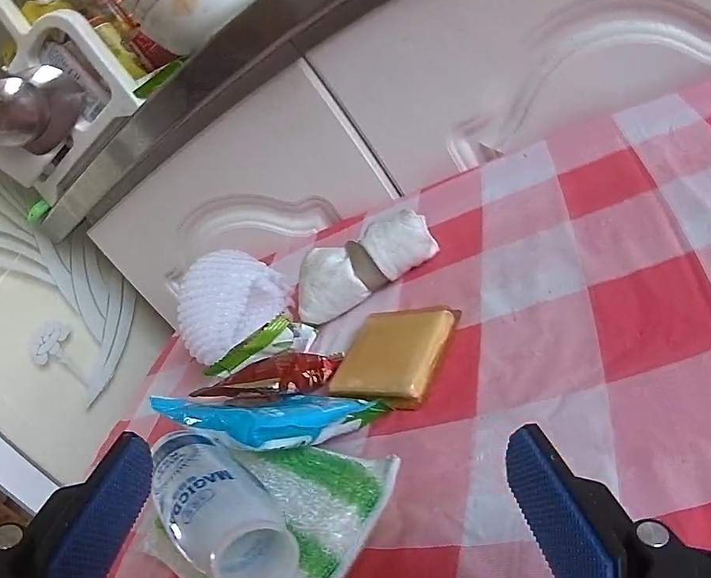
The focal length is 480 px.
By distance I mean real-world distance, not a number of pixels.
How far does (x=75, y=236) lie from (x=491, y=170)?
23.62 inches

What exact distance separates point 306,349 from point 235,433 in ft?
0.317

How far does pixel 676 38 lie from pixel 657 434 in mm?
293

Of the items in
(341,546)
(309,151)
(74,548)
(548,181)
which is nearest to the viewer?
(74,548)

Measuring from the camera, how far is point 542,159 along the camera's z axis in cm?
31.3

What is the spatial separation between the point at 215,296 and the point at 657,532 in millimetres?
291

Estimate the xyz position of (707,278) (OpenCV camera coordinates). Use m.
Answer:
(0.148, -0.006, 0.162)

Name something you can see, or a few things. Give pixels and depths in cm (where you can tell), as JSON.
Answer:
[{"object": "clear plastic bottle", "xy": [218, 521]}, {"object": "white foam net", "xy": [222, 301]}, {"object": "red wrapper", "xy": [281, 376], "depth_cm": 22.2}, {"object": "green wrapper", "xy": [257, 345], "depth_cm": 26.0}, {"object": "blue wrapper", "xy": [265, 423], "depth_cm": 18.4}, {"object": "flat tan block", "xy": [399, 360], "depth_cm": 23.4}]

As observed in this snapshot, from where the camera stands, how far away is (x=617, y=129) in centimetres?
28.4

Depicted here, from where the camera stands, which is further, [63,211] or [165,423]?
[63,211]

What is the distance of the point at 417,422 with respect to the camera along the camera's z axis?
0.208 metres

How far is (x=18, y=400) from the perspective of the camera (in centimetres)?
51.7

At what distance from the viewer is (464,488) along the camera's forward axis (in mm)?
168

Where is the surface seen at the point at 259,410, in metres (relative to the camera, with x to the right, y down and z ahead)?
(-0.040, 0.051, 0.196)

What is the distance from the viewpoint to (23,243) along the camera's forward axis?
1.862 ft

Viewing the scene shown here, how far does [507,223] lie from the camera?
0.284m

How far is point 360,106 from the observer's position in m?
0.374
